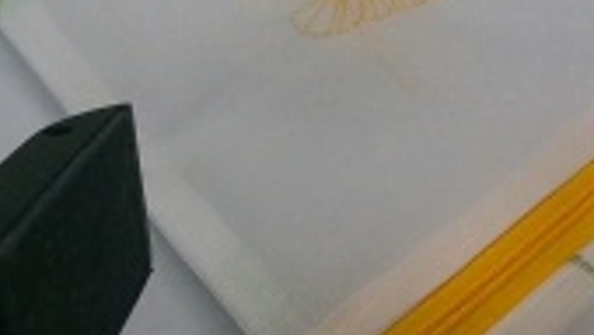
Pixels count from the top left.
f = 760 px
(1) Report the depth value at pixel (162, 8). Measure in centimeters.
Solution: 19cm.
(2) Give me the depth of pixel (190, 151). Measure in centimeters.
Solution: 16cm.
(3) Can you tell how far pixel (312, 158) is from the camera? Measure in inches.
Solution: 6in.
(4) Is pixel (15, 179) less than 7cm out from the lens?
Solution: No.
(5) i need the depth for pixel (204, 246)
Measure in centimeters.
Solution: 15cm.
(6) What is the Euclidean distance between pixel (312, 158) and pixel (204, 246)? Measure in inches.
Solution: 1in.
